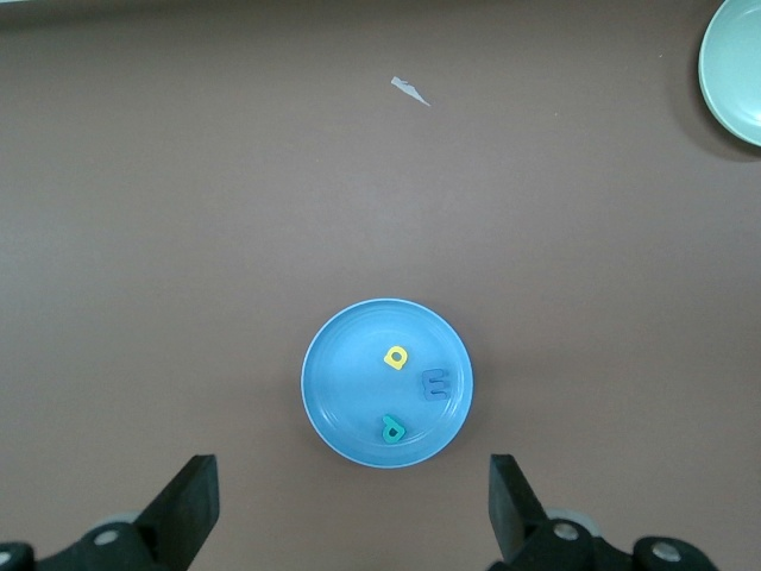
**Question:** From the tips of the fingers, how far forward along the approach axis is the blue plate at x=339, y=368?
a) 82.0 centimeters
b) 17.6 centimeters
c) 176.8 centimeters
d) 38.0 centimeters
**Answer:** d

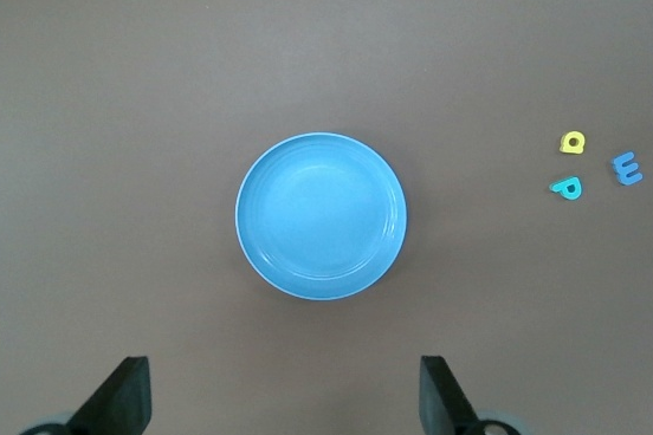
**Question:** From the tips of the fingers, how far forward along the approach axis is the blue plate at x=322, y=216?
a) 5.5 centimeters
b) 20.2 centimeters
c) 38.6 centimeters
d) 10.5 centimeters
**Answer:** c

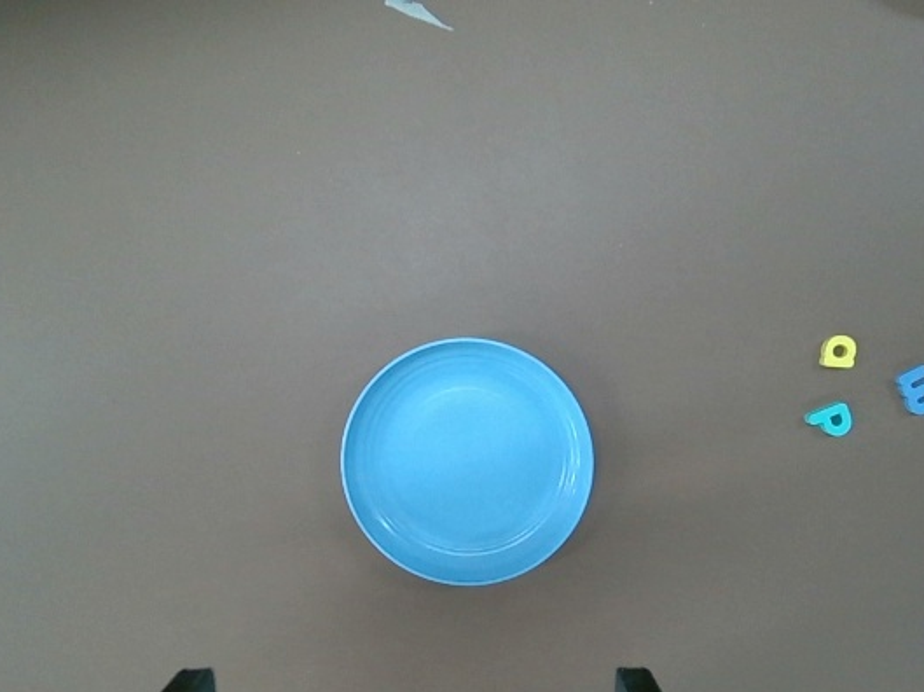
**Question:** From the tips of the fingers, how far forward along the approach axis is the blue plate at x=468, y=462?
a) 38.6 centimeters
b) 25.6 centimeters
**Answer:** a

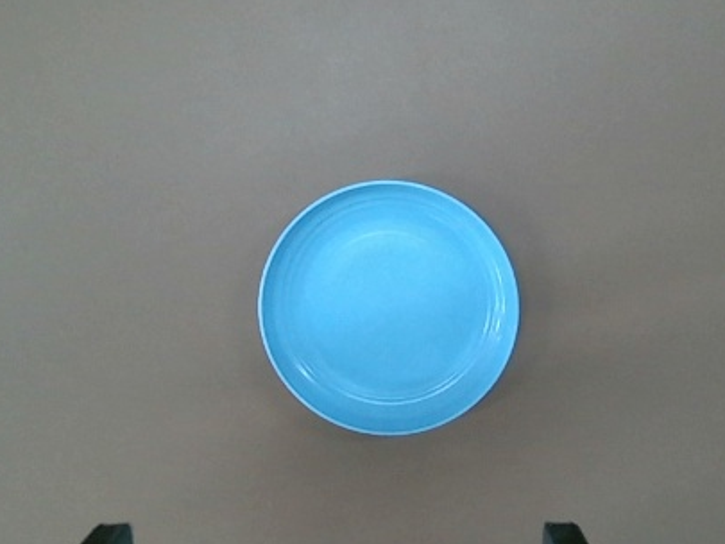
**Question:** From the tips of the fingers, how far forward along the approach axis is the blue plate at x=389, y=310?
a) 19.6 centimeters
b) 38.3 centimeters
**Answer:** b

